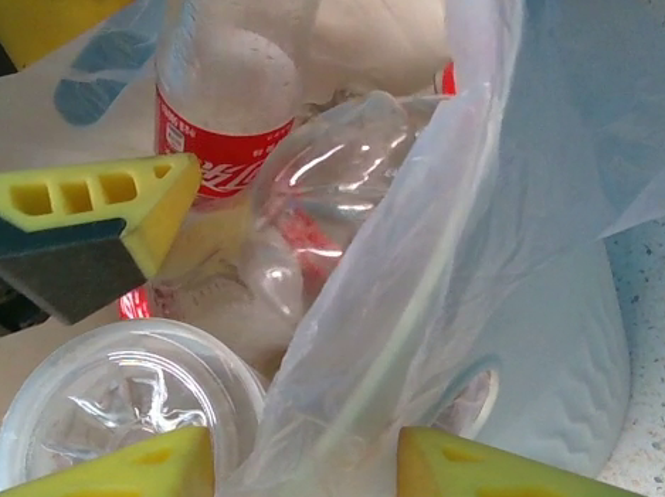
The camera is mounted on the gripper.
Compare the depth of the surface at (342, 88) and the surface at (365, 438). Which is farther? surface at (342, 88)
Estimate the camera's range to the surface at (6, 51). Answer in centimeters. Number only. 21.0
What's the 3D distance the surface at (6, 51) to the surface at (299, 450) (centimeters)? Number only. 20.8
